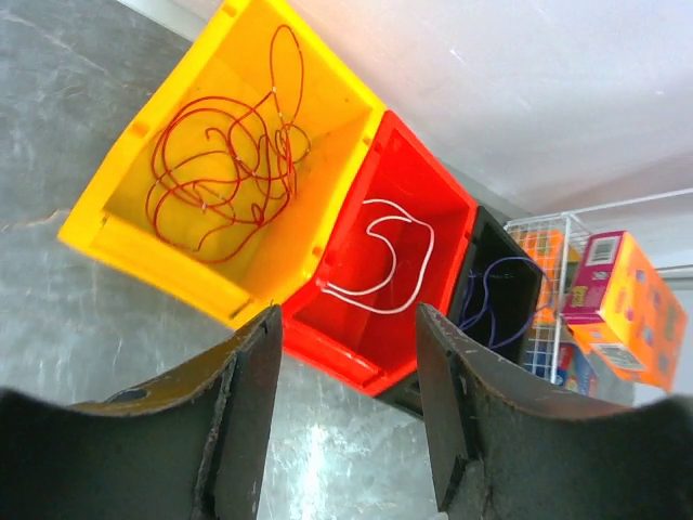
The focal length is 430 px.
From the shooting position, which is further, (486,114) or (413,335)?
(486,114)

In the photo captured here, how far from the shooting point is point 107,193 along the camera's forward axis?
209 millimetres

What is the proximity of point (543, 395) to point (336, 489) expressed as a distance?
12.58 inches

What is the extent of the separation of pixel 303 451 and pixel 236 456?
26.1 cm

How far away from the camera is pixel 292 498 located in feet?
1.046

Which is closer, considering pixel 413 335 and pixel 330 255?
pixel 330 255

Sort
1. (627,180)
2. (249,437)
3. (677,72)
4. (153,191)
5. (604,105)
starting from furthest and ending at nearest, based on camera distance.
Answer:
1. (627,180)
2. (604,105)
3. (677,72)
4. (153,191)
5. (249,437)

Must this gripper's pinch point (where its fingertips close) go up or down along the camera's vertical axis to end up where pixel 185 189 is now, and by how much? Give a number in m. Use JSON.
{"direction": "up", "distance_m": 0.067}

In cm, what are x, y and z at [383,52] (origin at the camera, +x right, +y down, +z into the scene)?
(2.4, -16.3, 33.0)

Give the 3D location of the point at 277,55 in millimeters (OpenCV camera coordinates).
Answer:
(-50, -136, 279)

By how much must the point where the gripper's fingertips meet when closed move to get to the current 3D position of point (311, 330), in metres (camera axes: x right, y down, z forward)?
(-0.026, 0.027, 0.136)

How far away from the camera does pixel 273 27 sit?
0.854ft

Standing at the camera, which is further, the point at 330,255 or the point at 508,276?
the point at 508,276

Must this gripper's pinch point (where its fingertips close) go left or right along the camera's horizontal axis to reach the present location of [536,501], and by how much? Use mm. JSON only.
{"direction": "right", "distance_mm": 28}

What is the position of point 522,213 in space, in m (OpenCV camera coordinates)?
(0.232, -0.064, 0.579)

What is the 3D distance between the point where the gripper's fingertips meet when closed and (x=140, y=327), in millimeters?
173

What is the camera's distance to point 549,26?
285mm

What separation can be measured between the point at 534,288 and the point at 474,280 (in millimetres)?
64

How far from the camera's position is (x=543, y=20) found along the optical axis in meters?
0.281

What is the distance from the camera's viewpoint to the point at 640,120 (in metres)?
0.368

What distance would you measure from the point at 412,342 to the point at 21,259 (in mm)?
260

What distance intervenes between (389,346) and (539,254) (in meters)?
0.236

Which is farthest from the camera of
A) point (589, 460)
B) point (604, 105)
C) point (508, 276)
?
point (508, 276)

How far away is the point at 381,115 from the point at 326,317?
162 mm

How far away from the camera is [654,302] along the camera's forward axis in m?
0.437

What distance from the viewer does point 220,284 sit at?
9.84 inches

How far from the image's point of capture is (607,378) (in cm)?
69.3
